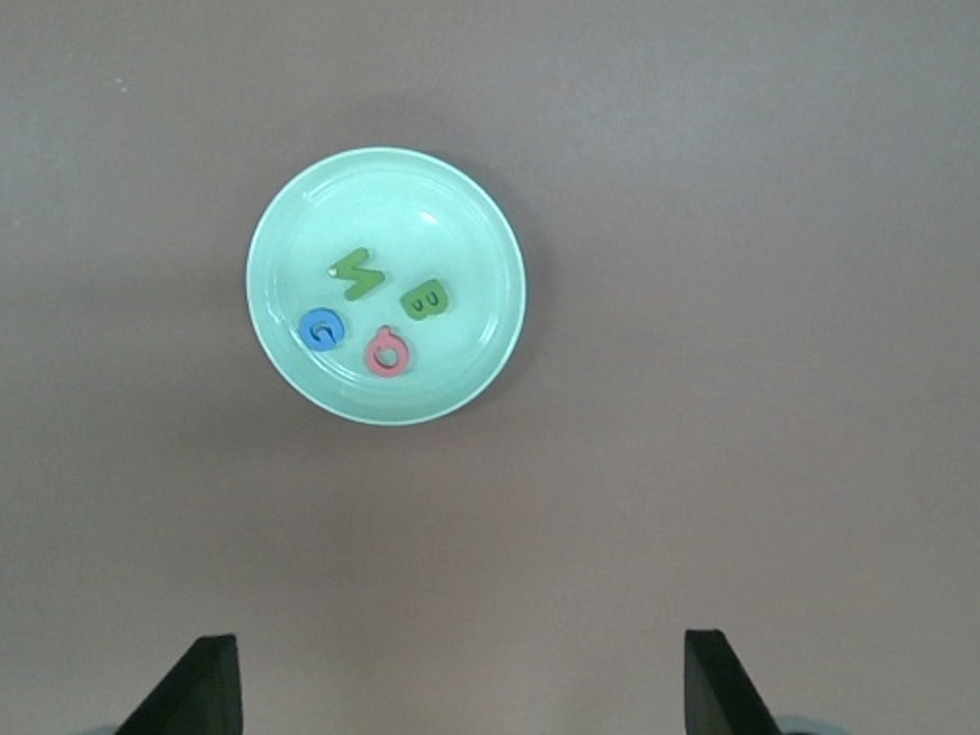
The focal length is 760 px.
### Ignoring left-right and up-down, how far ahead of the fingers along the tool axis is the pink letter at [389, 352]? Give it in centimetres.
~40.8 cm

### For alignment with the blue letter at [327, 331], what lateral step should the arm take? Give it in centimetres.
Left: 12.2 cm

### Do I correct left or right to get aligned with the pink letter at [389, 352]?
Left

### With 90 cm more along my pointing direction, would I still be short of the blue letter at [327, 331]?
No

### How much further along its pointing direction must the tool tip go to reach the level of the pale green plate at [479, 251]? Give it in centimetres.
~39.9 cm

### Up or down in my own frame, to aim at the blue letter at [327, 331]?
Up

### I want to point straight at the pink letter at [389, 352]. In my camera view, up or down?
Up

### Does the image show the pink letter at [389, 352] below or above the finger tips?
Above

